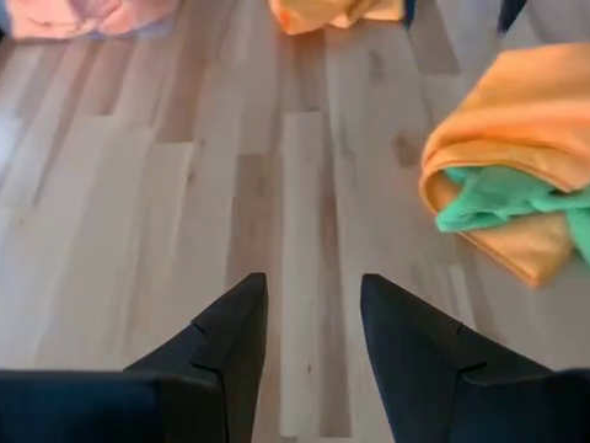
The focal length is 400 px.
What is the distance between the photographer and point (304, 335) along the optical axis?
276 millimetres

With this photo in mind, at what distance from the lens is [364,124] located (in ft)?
1.233

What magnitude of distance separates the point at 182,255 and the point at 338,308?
13.0 centimetres

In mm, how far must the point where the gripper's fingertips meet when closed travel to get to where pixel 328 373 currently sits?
173

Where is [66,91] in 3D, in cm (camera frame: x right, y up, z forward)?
(-25.3, 14.4, 43.2)

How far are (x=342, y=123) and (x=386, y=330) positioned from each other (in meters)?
0.316

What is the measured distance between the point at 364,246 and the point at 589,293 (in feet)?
0.514

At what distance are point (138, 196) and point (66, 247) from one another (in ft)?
0.237

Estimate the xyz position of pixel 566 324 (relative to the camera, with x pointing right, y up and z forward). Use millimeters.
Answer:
(182, -69, 269)

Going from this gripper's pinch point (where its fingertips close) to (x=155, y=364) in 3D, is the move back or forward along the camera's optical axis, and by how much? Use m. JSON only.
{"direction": "back", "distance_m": 0.050}

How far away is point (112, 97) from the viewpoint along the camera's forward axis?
0.422 m

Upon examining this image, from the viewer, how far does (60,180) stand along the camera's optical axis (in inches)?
14.40

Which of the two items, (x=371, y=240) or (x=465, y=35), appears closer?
(x=371, y=240)

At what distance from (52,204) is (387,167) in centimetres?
30.1

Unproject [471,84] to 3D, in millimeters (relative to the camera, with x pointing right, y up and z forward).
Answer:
(173, 134, 395)

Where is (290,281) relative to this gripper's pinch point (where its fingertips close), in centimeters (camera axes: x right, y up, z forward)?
(-1.0, -2.5, 18.9)

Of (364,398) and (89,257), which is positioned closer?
(364,398)

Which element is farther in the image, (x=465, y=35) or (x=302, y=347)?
(x=465, y=35)

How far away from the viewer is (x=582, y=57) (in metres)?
0.322

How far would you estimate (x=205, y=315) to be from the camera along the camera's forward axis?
0.253ft

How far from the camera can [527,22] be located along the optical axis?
43.8 cm

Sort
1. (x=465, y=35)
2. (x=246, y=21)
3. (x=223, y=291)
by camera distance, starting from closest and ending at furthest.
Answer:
(x=223, y=291), (x=465, y=35), (x=246, y=21)

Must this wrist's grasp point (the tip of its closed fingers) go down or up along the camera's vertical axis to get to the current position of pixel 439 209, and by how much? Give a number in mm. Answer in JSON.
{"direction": "up", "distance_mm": 29}

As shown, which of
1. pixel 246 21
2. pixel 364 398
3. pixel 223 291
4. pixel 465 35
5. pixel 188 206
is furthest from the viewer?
pixel 246 21

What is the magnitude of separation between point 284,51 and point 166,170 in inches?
7.64

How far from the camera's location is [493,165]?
28.1 centimetres

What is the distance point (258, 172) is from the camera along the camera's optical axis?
13.97 inches
